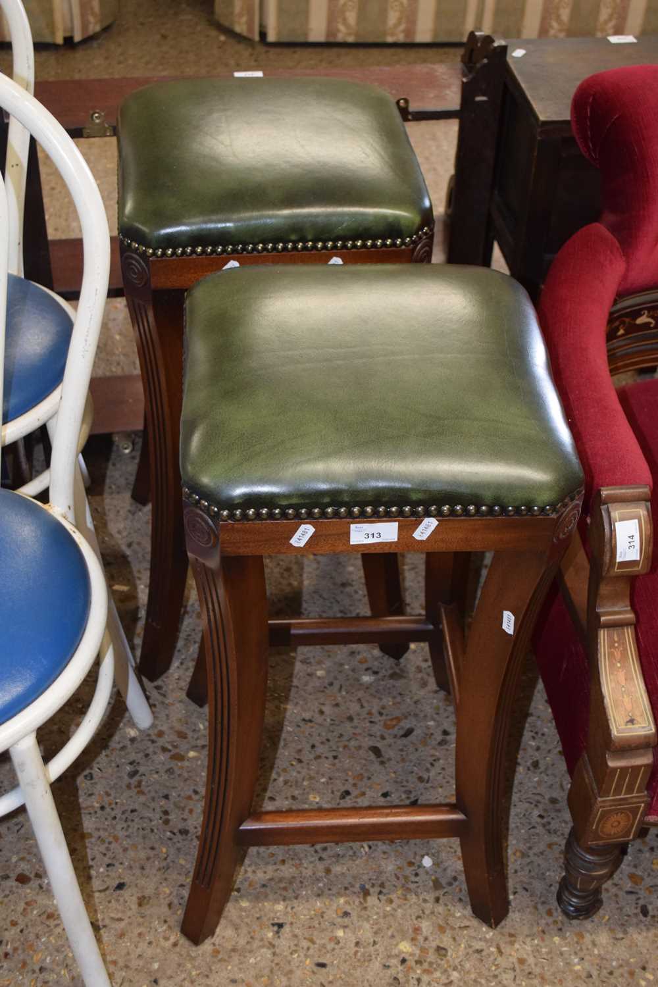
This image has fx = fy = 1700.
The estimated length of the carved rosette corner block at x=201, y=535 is 0.07 metres.
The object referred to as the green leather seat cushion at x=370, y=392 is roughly 0.39 metres long.
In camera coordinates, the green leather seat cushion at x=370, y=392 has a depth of 1.76 metres.
